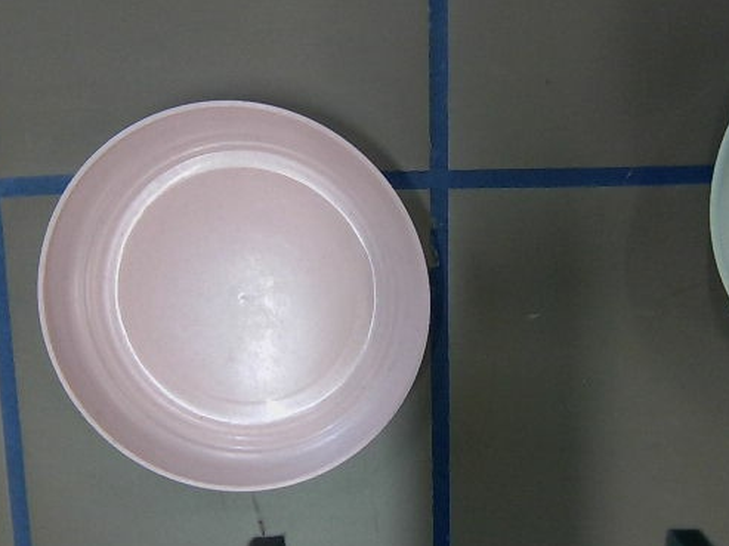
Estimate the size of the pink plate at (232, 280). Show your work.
True size: about 20.2 cm
Opposite edges: (39, 295), (428, 295)
Size in the image = 428 - 39 = 389 px
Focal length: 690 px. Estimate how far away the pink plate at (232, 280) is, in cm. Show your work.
Depth = focal length * true size / size in the image = 690 * 20.2 / 389 = 35.8 cm
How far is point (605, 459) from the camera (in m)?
0.387
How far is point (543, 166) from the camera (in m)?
0.365
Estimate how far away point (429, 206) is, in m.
0.368
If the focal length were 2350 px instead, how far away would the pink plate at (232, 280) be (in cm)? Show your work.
Depth = focal length * true size / size in the image = 2350 * 20.2 / 389 = 122.0 cm
